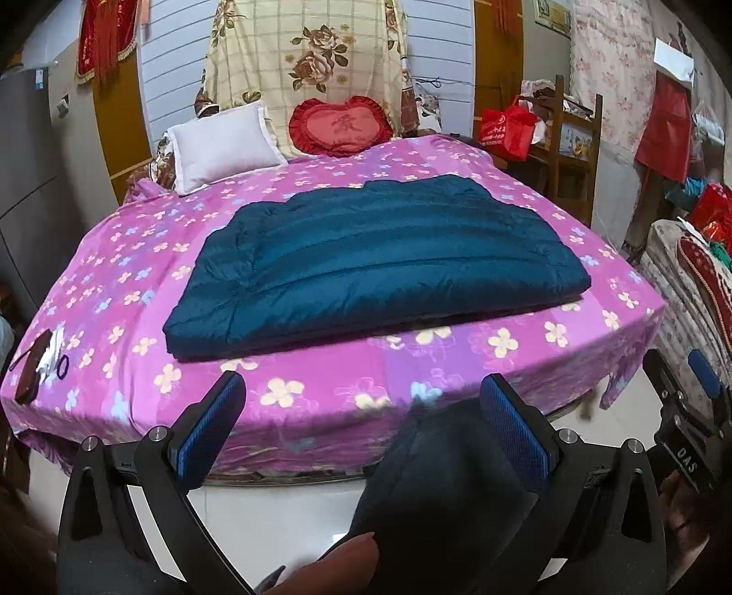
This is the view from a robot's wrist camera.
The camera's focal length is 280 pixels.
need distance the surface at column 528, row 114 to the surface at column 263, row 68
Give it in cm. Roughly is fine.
I get 122 cm.

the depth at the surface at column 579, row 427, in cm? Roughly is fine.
Approximately 54 cm.

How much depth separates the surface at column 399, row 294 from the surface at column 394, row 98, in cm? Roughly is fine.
72 cm farther.

